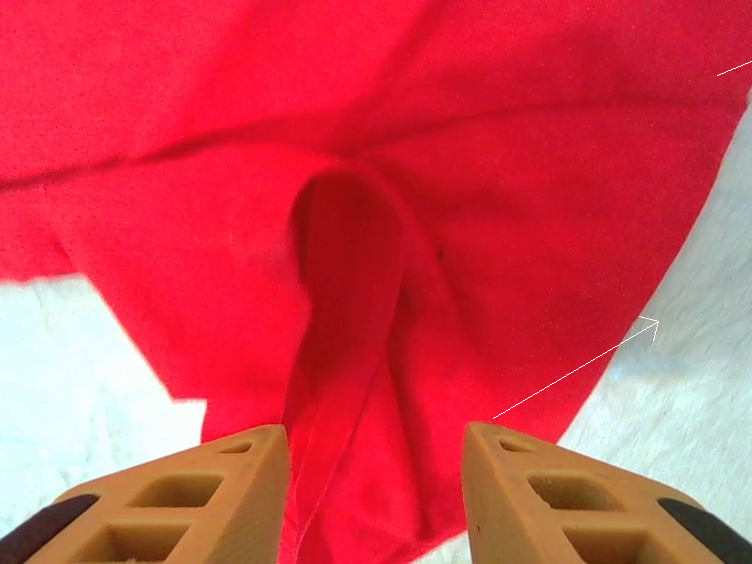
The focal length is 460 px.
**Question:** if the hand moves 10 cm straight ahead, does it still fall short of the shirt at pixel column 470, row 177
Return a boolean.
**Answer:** false

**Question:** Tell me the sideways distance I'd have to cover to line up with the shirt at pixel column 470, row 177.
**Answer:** right: 2.5 cm

